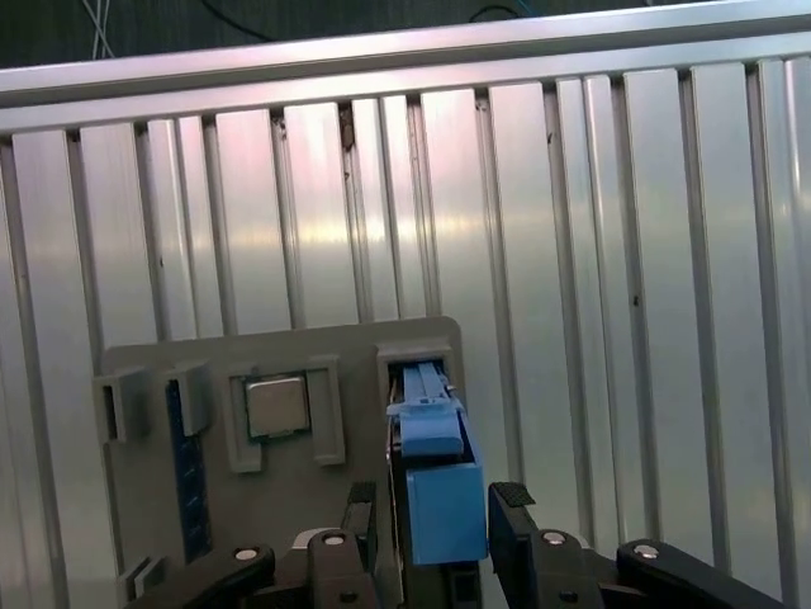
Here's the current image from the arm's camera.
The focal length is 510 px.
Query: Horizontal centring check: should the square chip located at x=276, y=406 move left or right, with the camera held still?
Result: Right
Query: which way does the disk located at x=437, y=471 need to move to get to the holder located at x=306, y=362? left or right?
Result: Left
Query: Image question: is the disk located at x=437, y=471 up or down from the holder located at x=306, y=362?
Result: Down
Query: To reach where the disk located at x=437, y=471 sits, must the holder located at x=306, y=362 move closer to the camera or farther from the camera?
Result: Closer
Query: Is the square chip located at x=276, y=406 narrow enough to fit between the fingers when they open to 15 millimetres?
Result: No
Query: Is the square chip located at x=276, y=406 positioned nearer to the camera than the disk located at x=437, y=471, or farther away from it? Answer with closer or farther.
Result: Farther
